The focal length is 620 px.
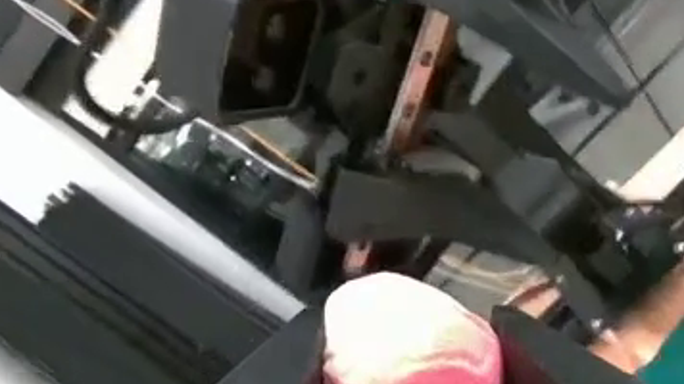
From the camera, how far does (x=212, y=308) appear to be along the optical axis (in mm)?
3134

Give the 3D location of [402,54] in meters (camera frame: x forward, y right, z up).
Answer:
(0.227, 0.022, 0.049)

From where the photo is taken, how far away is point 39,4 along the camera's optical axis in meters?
3.281

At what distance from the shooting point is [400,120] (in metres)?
0.225

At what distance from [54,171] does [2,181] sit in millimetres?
302

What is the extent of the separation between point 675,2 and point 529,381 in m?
3.560

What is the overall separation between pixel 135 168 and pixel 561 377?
3.798 meters

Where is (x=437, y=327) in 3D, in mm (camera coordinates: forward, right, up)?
(92, 14, -20)

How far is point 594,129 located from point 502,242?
289.7 cm

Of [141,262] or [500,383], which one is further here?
[141,262]

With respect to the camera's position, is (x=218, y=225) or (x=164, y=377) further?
(x=218, y=225)

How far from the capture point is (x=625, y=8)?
3400mm

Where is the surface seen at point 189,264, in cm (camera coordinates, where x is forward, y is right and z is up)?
(325.4, -79.6, -37.9)

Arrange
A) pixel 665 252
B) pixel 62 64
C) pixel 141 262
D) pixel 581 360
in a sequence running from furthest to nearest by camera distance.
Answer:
pixel 62 64, pixel 141 262, pixel 665 252, pixel 581 360

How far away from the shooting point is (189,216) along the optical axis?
3686mm

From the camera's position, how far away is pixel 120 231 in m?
3.175

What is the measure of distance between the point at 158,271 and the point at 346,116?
308.1 centimetres

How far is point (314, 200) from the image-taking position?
24.0 centimetres

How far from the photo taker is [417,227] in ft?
0.747

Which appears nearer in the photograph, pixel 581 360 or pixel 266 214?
pixel 581 360

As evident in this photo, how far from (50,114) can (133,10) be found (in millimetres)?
755

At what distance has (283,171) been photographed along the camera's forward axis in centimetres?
364.0

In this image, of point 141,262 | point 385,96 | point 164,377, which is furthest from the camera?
point 141,262
